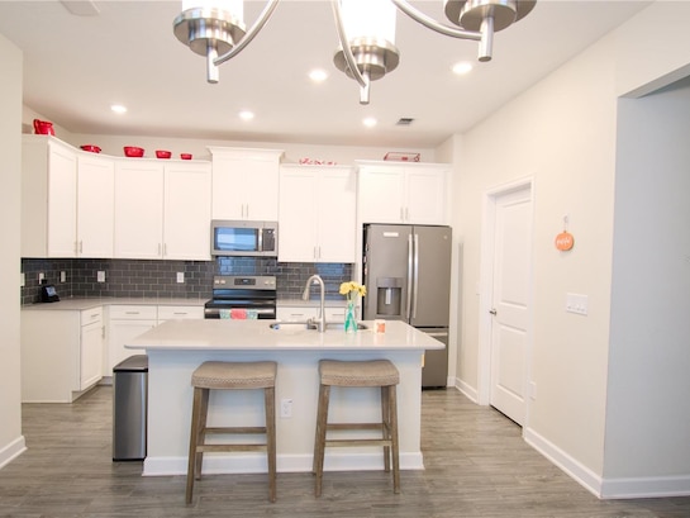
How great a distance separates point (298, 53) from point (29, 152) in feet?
8.67

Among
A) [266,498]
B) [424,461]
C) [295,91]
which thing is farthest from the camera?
[295,91]

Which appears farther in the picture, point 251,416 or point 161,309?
point 161,309

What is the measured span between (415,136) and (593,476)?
343 centimetres

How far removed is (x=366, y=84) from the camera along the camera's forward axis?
1309 millimetres

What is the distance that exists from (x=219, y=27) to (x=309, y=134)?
3404 mm

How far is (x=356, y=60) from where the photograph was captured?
1280 mm

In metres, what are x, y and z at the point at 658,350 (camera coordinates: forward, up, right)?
(2.42, -0.53, 1.83)

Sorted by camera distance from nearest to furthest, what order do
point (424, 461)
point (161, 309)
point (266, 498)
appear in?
point (266, 498), point (424, 461), point (161, 309)

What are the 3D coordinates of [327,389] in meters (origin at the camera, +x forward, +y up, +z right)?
(2.27, -0.75, -0.11)

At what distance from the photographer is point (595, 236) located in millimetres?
2483

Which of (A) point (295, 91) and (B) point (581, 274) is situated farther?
(A) point (295, 91)

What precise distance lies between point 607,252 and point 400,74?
183cm

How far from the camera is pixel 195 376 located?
2.18m

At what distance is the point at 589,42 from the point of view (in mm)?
2544

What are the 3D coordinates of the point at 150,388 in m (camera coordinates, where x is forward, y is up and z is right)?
(2.43, -0.81, -1.23)

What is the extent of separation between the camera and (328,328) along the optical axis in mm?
3032

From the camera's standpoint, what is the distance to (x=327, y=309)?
4.34 m

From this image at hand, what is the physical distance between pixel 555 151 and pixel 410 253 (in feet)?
5.57

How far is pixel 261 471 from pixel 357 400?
76 centimetres

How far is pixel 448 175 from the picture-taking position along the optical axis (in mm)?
4480

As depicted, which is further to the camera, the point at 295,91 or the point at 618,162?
the point at 295,91

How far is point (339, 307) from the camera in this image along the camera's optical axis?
14.2 feet
